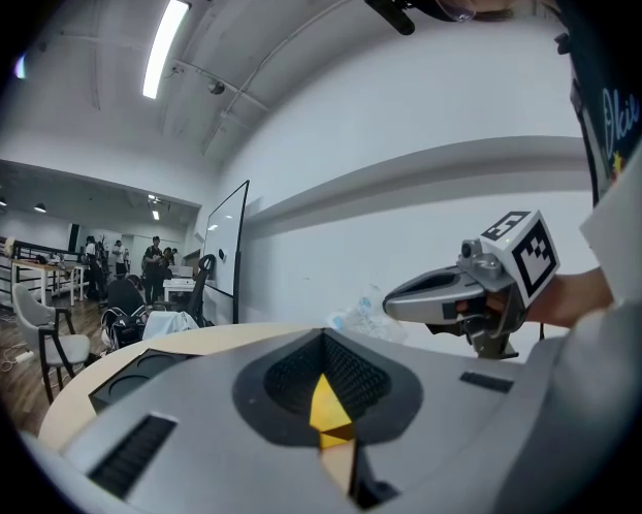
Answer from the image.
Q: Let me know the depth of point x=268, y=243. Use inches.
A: ~50.7in
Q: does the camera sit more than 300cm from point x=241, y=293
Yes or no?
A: No
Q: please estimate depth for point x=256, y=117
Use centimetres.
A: ~161.1cm
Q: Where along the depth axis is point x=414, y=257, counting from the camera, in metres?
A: ~0.603m
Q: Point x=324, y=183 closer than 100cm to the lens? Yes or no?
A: Yes
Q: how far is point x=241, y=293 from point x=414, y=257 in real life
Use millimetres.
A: ~1615mm
